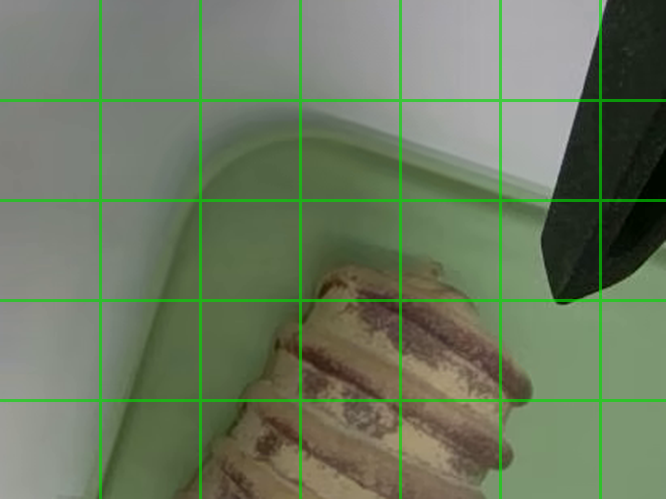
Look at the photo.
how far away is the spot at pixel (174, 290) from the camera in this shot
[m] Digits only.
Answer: 0.261
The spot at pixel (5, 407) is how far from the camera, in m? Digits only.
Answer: 0.256
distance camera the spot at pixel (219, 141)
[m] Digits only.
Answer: 0.258
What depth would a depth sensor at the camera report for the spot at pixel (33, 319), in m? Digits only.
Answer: 0.253
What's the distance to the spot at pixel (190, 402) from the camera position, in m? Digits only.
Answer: 0.268
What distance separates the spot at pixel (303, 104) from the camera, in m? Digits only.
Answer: 0.263
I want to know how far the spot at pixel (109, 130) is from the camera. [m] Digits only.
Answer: 0.249
